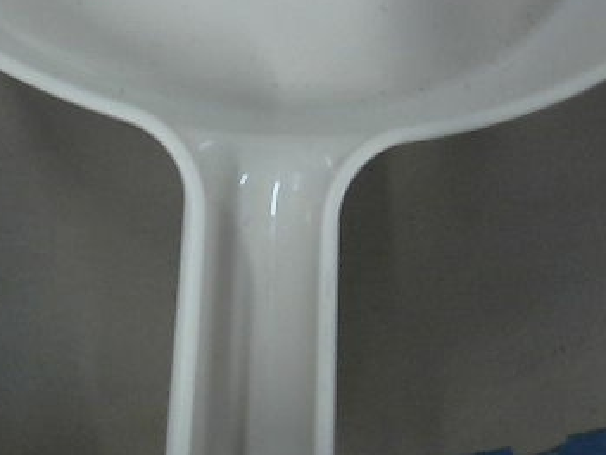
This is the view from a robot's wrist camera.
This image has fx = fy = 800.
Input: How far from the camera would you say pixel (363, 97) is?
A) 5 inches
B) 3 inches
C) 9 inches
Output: C) 9 inches
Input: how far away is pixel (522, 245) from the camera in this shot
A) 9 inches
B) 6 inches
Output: A) 9 inches
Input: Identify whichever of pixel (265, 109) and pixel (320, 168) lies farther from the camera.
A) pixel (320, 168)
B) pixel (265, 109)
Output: B) pixel (265, 109)
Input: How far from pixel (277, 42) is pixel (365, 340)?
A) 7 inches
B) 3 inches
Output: B) 3 inches
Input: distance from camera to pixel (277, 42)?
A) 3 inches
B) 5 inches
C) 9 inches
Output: C) 9 inches
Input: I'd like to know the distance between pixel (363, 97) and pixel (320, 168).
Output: 3 inches
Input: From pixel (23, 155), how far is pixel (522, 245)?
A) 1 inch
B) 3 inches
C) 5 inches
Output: C) 5 inches
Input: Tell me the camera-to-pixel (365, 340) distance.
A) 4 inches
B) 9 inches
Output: B) 9 inches
